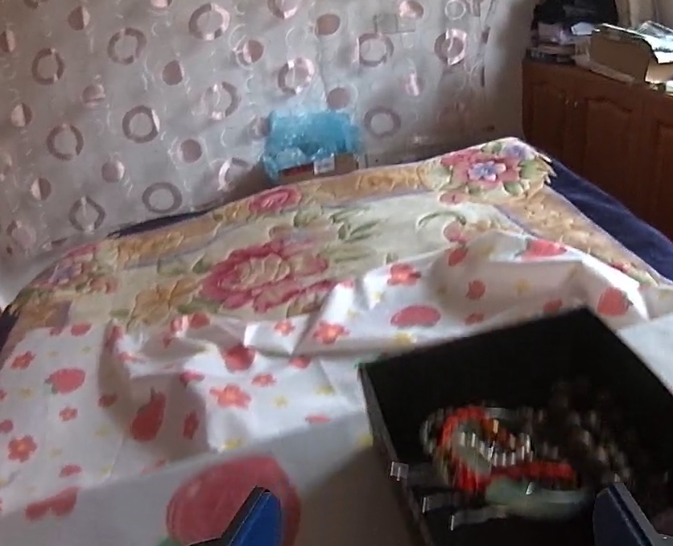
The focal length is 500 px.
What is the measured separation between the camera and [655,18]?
155.5 centimetres

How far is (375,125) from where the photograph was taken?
199.8cm

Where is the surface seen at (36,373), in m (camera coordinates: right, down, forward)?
(-0.557, 0.149, 0.774)

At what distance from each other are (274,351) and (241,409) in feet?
0.63

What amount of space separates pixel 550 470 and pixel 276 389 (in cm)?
53.8

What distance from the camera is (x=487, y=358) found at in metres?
0.23

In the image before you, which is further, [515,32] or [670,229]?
[515,32]

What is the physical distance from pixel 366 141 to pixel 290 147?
321 millimetres

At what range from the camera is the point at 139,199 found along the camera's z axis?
1910mm

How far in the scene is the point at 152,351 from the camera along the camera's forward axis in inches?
31.27

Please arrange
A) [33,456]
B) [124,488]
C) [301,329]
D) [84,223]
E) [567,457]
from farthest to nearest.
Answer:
[84,223] → [301,329] → [33,456] → [124,488] → [567,457]

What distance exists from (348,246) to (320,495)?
841 mm

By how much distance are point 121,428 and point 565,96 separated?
1.91m

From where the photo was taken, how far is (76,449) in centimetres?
61.3

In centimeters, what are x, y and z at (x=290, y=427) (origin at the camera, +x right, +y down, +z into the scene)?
(-6.0, 18.5, 58.4)

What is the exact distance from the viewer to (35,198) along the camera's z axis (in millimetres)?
1762

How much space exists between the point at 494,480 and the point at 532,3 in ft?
7.43

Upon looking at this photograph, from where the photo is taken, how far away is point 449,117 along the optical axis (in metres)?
1.99

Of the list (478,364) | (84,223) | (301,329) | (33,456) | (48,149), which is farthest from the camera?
(84,223)

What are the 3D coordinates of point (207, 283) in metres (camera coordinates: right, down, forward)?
(-0.276, 0.015, 1.034)

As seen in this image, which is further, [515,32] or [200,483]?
[515,32]

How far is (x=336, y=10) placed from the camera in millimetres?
1764

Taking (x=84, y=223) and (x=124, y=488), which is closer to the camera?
(x=124, y=488)
